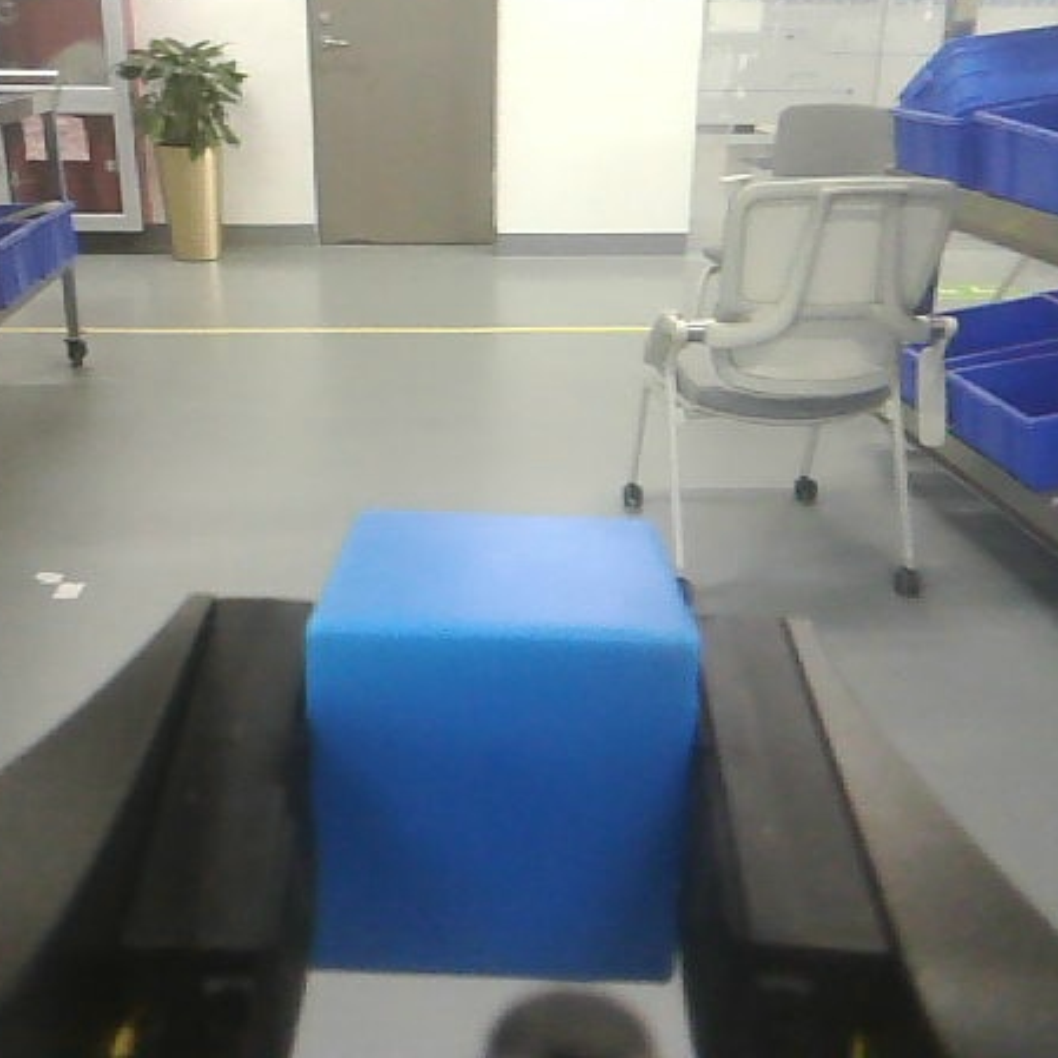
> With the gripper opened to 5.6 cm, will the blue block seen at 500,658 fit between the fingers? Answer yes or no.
Yes
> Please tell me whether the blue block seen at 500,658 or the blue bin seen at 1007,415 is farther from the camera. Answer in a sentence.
The blue bin is more distant.
